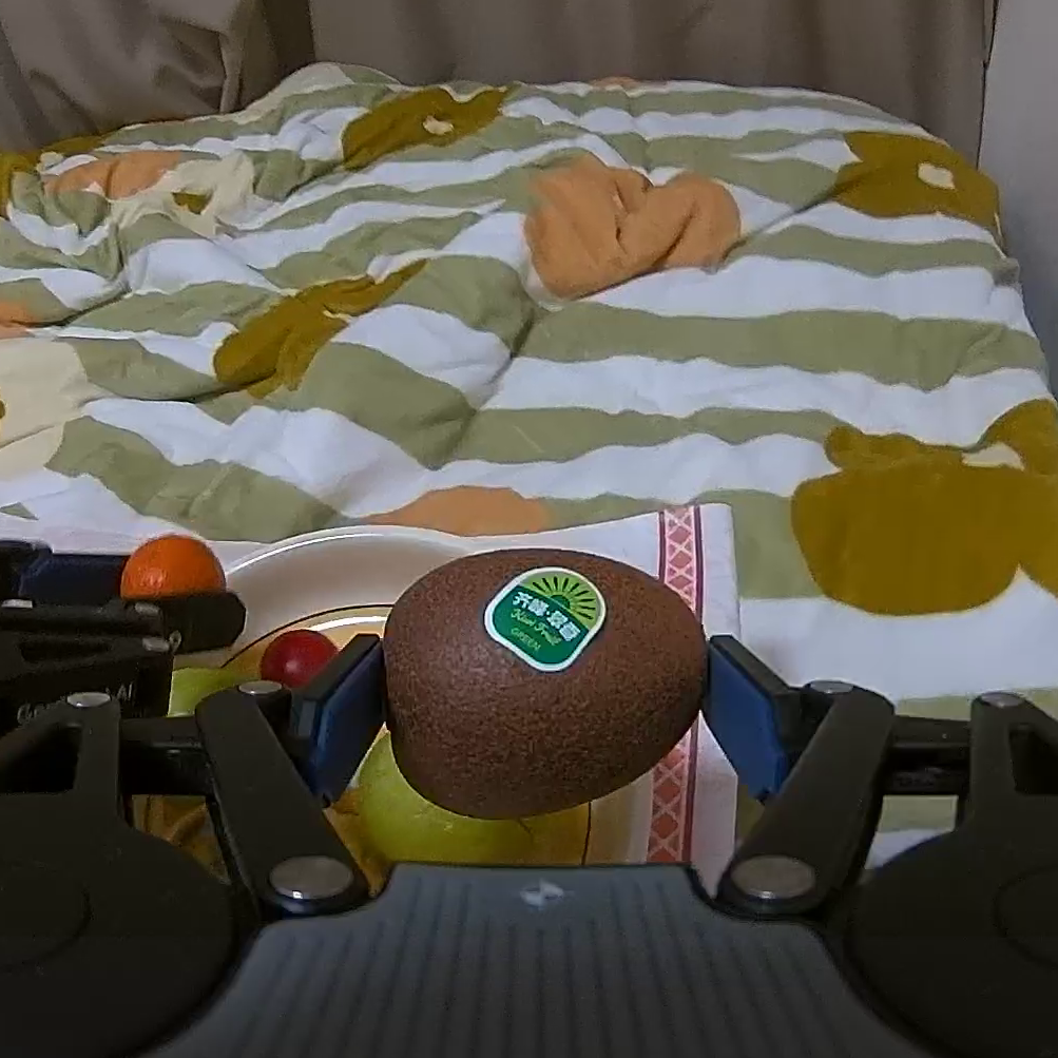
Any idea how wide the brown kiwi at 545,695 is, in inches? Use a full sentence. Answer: The brown kiwi at 545,695 has a width of 2.1 inches.
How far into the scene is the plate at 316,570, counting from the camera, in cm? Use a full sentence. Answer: The z-distance from the camera to the plate at 316,570 is 29.1 centimeters.
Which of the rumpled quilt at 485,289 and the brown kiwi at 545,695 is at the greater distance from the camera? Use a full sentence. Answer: From the camera's viewpoint, the farther of the rumpled quilt at 485,289 and the brown kiwi at 545,695 is the rumpled quilt.
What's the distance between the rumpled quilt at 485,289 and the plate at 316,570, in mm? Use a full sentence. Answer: The 3D distance between the rumpled quilt at 485,289 and the plate at 316,570 comes to 449 millimeters.
